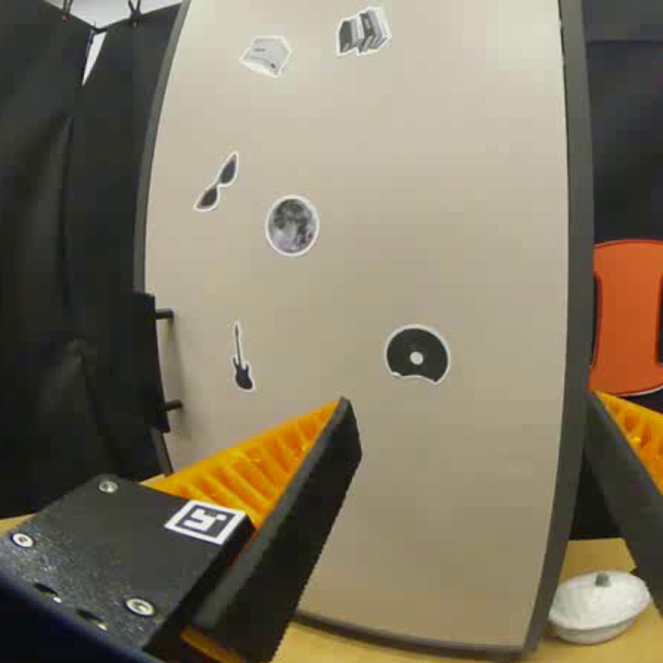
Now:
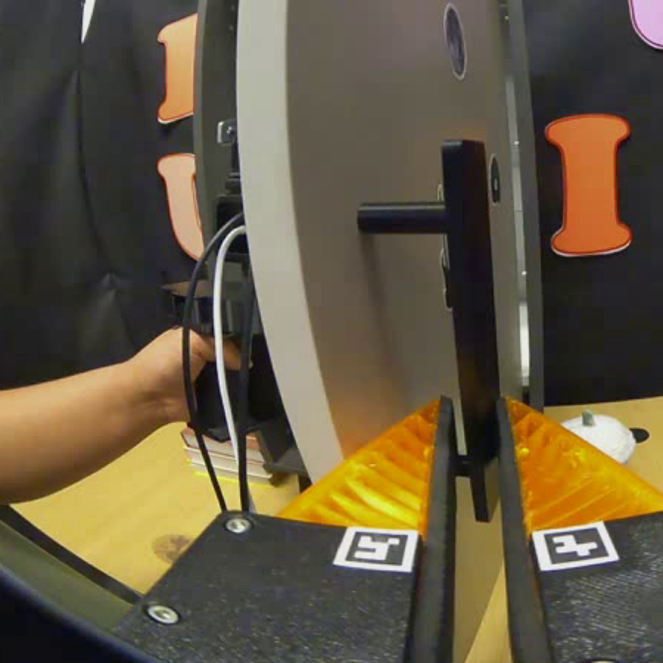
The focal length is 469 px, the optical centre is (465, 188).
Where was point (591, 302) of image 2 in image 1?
hidden
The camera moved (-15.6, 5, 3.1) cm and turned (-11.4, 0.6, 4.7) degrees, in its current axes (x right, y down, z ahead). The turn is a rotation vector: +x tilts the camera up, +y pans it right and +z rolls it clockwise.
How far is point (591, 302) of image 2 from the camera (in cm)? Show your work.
Match in image 1: hidden, so can't triangulate
Depth: about 93.7 cm
